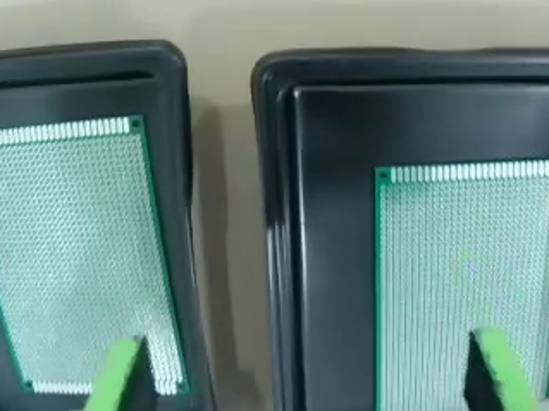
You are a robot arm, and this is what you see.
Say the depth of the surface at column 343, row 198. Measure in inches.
9.1 in
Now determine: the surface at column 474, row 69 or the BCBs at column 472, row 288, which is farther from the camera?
the BCBs at column 472, row 288
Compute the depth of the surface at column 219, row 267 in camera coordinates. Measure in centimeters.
24.3 cm
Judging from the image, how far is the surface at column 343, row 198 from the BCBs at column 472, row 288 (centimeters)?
6.6 cm
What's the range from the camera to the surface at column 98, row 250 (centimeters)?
24.0 cm
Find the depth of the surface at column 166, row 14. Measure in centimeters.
21.3 cm
